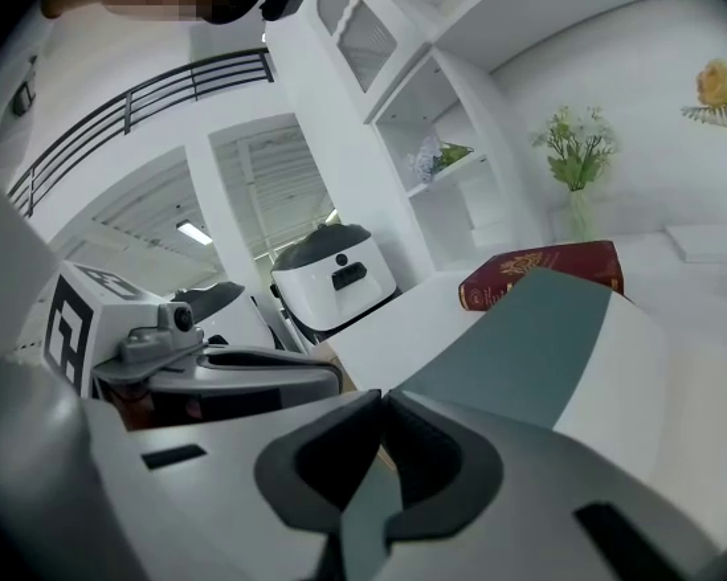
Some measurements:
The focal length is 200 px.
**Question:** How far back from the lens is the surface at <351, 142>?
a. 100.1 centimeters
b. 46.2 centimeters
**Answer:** a. 100.1 centimeters

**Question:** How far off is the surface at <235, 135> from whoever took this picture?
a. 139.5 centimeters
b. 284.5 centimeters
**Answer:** a. 139.5 centimeters

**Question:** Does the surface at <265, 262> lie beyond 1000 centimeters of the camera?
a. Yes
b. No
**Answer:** b. No

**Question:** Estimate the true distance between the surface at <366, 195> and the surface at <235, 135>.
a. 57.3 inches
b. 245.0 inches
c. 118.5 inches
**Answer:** a. 57.3 inches

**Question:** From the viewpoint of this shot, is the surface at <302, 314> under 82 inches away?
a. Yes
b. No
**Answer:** a. Yes

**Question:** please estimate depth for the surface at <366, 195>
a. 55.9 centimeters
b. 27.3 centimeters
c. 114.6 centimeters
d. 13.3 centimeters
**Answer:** c. 114.6 centimeters

